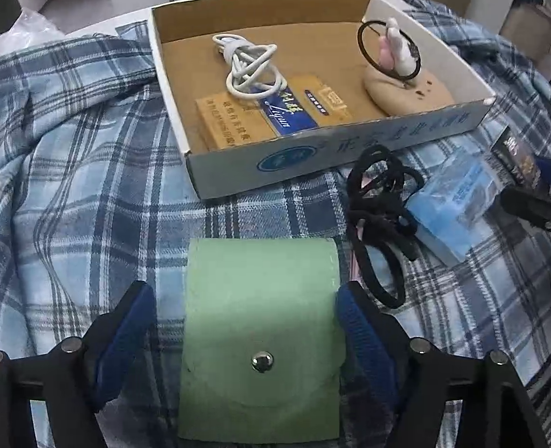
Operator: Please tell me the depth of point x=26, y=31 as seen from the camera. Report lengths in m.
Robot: ~0.174 metres
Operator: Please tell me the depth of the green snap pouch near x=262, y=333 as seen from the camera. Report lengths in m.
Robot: ~0.122 metres
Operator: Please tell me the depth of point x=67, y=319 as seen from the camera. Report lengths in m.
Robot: ~0.117 metres
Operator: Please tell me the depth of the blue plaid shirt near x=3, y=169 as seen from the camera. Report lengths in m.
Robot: ~0.136 metres
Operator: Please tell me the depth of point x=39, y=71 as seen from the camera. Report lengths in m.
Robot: ~0.152 metres
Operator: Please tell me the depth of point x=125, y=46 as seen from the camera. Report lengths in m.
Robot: ~0.198 metres
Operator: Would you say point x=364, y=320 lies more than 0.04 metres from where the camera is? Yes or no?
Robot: yes
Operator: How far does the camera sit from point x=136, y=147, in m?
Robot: ~0.170 metres
